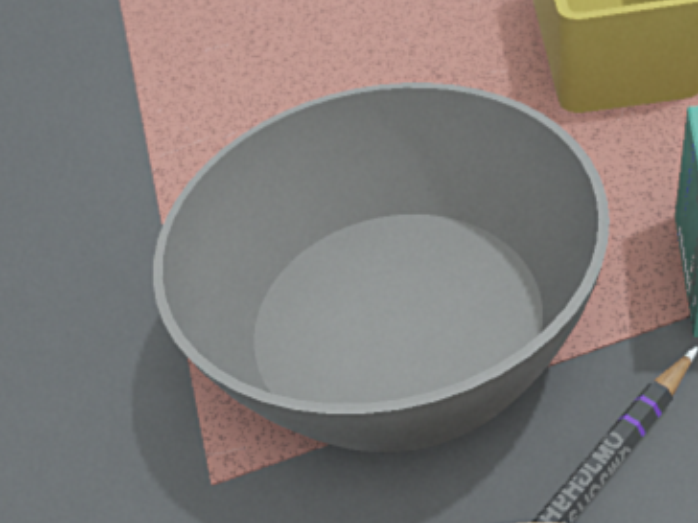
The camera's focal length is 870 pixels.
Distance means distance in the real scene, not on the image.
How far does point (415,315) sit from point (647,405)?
80 millimetres
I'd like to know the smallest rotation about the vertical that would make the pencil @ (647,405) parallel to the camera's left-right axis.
45°
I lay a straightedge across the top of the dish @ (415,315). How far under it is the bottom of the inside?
46 millimetres
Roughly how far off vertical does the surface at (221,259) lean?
21°
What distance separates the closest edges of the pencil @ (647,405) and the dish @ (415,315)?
24 millimetres
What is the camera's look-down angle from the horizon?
46°
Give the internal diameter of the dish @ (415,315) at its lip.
131 millimetres
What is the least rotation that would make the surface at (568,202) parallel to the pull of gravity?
17°
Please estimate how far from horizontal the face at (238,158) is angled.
78°
